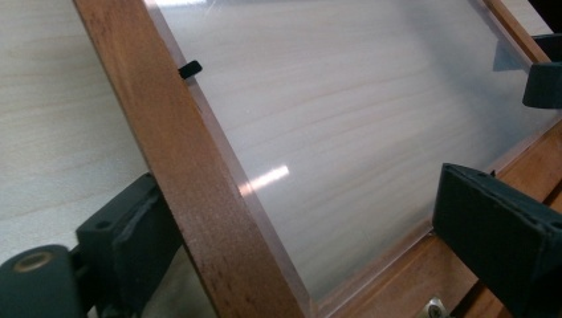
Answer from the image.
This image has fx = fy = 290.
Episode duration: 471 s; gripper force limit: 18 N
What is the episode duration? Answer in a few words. 471 s
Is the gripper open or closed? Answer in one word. Open
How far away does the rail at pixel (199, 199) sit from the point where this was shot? Approx. 7.0 cm
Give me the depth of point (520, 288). Approx. 6.4 cm
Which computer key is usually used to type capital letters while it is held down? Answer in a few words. The Shift key
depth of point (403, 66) Approx. 21.1 cm
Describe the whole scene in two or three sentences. A brown wooden frame holding a clear, shiny panel is seen at an angle above a pale wood-grain surface. Dark gripper parts show at the lower left and along the right side. A small black piece sits on the inner edge of the frame, and light reflects off the panel.
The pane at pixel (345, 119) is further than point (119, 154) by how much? Approx. 5.5 cm
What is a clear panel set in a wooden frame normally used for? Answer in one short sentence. It normally covers or closes something off while still letting people see through.
